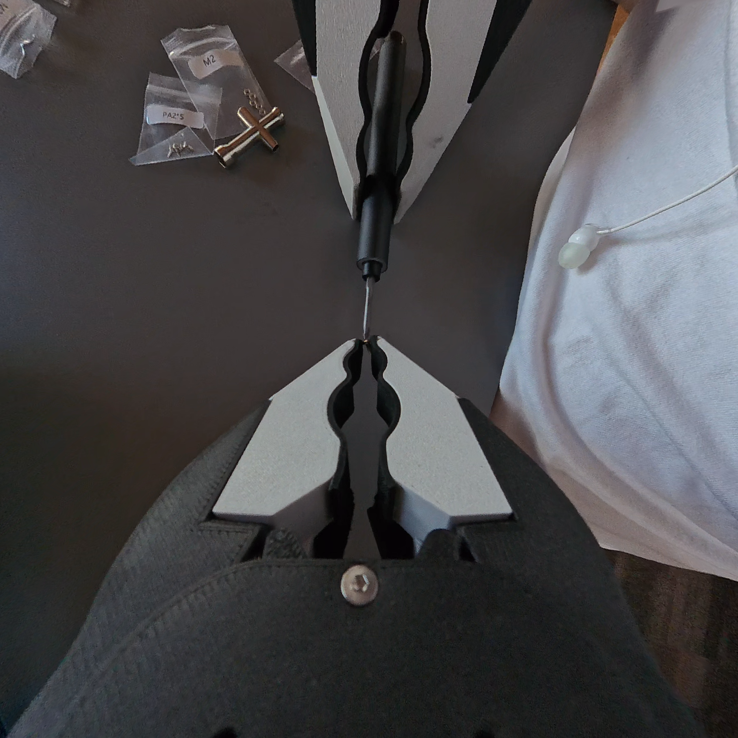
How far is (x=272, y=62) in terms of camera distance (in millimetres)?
190

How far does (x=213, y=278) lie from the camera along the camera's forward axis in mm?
169

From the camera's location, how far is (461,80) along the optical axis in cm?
12.9

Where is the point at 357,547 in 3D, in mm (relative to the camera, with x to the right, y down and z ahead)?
(-6, 92, 160)

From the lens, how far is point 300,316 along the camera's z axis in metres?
0.173

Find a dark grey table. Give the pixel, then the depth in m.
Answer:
(120, 279), 0.162 m

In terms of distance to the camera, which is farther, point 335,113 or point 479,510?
point 335,113

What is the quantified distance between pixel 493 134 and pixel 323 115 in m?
0.126

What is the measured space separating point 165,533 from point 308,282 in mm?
141

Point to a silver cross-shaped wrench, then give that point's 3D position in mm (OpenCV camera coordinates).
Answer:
(251, 137), at (-66, -131, 175)

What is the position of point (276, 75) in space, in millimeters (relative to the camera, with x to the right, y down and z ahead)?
(-57, -179, 189)

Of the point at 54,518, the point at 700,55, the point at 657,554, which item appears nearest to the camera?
the point at 700,55

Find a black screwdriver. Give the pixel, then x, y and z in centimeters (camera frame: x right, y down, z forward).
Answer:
(377, 191), at (0.5, -9.3, 16.3)

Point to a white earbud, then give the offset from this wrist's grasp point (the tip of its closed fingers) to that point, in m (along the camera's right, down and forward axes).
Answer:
[577, 249], offset (0.098, -0.042, -0.007)

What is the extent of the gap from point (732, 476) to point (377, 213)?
0.602 feet

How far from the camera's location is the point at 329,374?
0.108 m

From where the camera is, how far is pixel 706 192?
118mm

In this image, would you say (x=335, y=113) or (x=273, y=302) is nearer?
(x=335, y=113)

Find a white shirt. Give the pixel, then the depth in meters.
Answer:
[619,359], 0.137 meters

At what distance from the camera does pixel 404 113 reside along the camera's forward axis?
0.198 meters

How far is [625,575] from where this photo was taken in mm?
1278

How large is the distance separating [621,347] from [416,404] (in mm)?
107
